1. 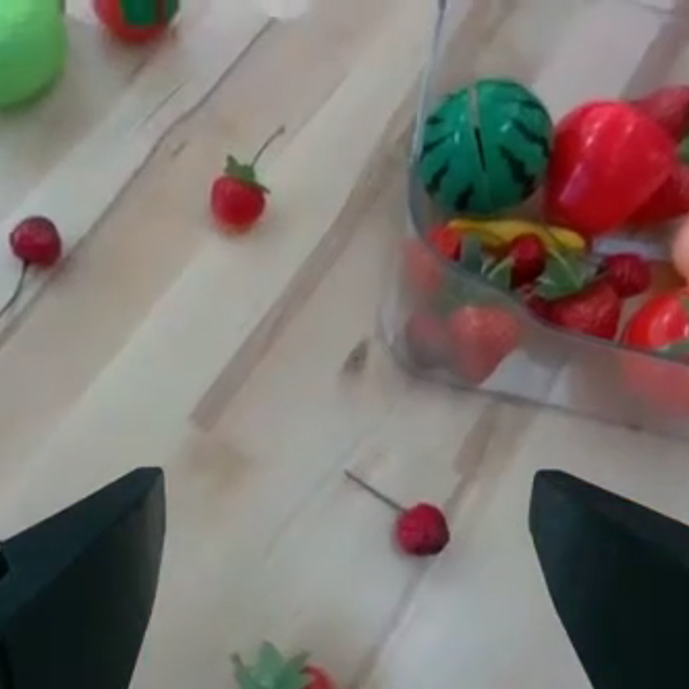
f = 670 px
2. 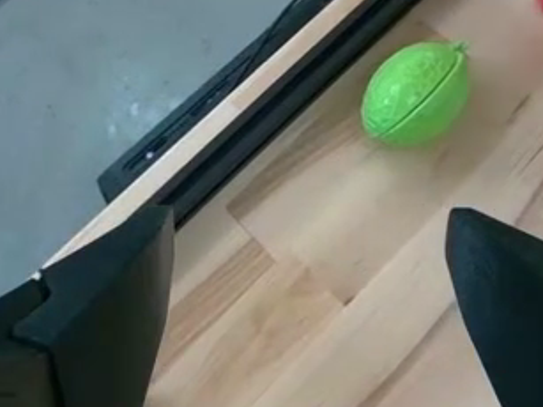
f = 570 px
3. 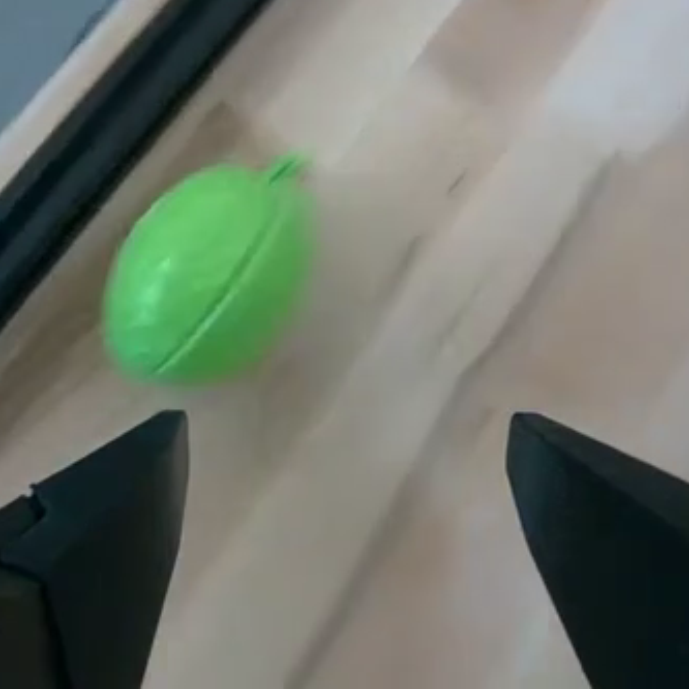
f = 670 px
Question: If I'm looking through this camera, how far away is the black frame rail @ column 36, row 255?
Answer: I'd say 0.205 m.

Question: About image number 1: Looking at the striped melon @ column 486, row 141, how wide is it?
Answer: 0.055 m or so.

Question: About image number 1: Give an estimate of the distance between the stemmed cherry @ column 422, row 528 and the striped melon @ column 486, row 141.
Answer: My estimate is 0.167 m.

